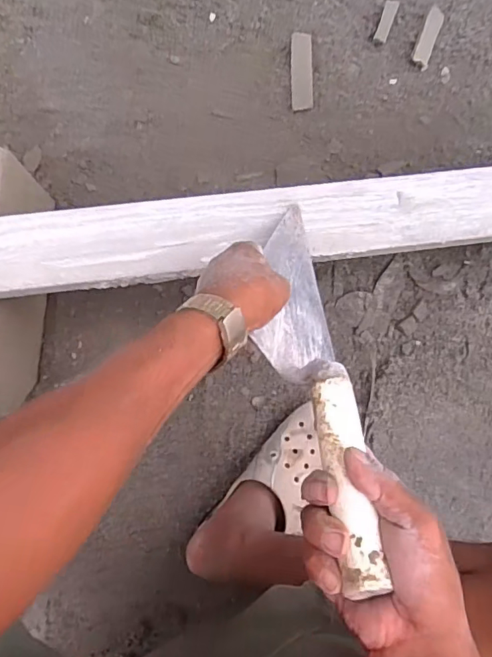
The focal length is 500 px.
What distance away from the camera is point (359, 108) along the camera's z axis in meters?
0.748

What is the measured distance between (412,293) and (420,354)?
0.091 m

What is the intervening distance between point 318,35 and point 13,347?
2.040ft

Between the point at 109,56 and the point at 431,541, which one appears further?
the point at 109,56

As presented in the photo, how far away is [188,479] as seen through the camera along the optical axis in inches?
27.80

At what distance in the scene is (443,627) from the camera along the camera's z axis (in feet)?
0.929

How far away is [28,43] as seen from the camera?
72.4cm

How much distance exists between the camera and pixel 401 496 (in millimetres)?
306

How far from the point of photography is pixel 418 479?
2.334ft

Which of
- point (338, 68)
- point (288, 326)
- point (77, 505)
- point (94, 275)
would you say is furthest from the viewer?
point (338, 68)

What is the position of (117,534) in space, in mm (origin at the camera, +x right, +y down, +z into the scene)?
(-180, 288, 690)

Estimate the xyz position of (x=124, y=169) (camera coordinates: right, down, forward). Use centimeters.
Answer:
(-18.3, -23.8, 74.9)

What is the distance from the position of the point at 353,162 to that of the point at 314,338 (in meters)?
0.378

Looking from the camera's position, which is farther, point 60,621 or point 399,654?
point 60,621

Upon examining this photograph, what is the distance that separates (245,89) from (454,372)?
0.521 metres

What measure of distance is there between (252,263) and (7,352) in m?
0.364

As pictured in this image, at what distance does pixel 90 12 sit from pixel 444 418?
2.559ft

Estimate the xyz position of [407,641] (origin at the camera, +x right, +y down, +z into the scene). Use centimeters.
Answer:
(9.5, 18.3, 28.8)

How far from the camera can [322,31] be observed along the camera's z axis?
754 millimetres

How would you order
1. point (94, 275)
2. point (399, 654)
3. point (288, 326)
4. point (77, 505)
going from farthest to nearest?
point (94, 275)
point (288, 326)
point (399, 654)
point (77, 505)

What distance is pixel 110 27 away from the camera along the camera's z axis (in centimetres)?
73.3

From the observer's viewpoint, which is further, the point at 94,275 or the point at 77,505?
the point at 94,275

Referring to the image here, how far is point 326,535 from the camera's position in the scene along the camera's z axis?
0.305 metres
